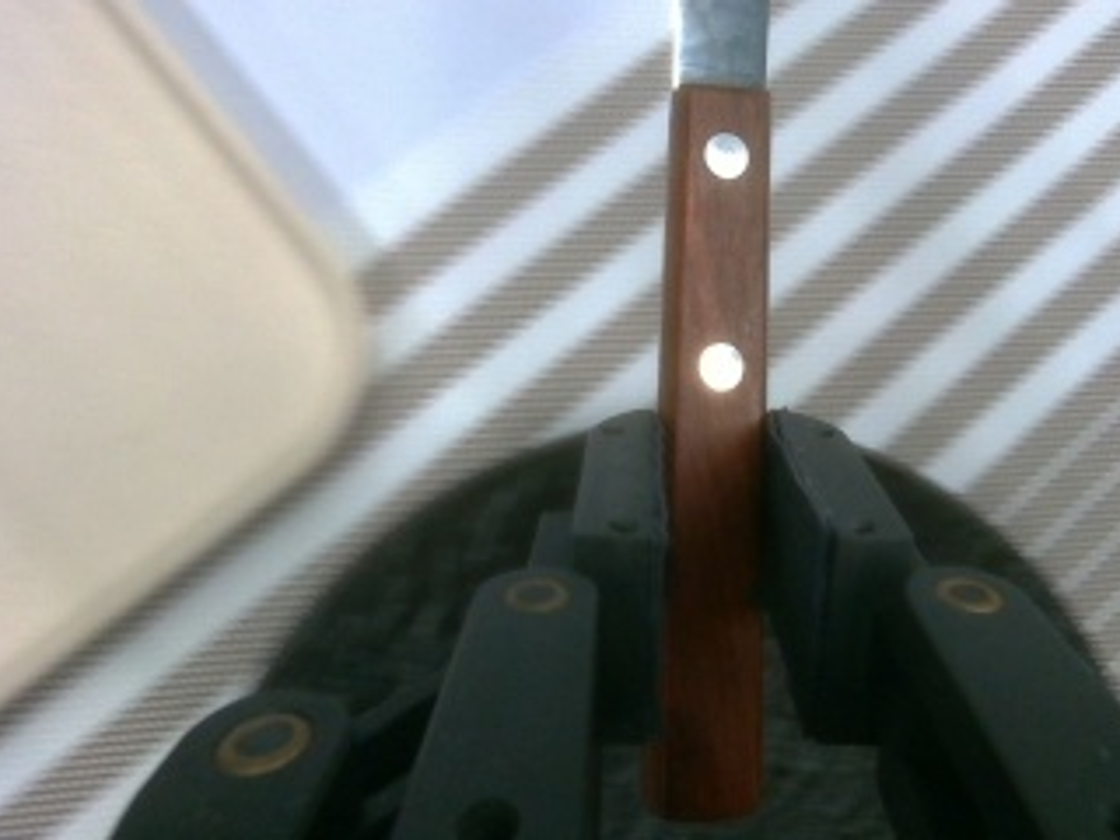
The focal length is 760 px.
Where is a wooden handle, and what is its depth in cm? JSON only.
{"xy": [701, 785], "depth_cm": 8.4}
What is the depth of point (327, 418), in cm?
17.0
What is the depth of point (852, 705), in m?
0.071
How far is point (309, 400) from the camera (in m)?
0.171
